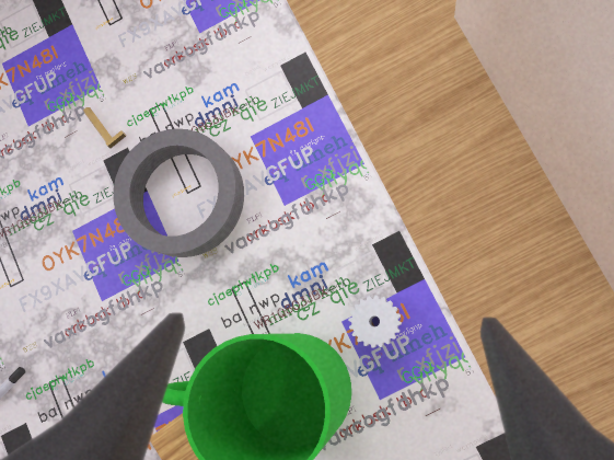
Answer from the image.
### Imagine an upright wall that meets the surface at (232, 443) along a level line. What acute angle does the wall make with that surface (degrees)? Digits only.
0

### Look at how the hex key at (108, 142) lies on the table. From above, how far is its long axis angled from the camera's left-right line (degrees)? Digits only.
53

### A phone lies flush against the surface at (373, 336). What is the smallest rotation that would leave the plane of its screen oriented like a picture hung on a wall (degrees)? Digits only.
90

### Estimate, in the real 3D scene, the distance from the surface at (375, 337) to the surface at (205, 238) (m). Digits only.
0.16

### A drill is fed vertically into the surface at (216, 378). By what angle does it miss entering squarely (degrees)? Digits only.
90

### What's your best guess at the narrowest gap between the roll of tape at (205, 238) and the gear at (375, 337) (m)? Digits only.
0.12

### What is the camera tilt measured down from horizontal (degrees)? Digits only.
75

